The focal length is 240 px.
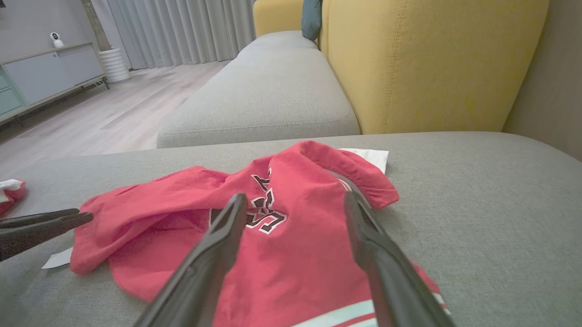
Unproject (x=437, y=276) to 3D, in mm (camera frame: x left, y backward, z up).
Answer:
(-126, -195, -97)

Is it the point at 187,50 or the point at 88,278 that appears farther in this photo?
the point at 187,50

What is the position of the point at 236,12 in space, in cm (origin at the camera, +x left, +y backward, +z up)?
(74.6, -336.1, 204.6)

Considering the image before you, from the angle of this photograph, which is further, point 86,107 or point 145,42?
point 145,42

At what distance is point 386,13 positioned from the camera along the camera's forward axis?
0.481m

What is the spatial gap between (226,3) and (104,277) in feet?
12.696

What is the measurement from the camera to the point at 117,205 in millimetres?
260

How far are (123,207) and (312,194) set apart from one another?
0.208 meters

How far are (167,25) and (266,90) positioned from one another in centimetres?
359.5

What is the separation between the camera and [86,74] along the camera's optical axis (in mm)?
2452

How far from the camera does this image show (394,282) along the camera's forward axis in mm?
63

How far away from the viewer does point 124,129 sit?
162.1 cm

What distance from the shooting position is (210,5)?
3.306 meters

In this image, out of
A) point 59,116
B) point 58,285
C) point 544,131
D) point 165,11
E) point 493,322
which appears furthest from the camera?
point 165,11

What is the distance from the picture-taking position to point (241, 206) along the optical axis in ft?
0.321

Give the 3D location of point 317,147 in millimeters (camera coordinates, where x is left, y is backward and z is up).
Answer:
(-26, -238, 15)

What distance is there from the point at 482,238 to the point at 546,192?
0.449 ft

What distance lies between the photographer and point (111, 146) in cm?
141.0

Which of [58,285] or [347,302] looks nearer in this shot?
[347,302]

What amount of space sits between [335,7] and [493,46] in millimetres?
884

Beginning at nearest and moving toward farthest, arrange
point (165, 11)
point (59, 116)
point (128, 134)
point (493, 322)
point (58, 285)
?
point (493, 322) → point (58, 285) → point (128, 134) → point (59, 116) → point (165, 11)

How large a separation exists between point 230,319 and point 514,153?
450mm

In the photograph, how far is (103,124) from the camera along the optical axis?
1.760 meters
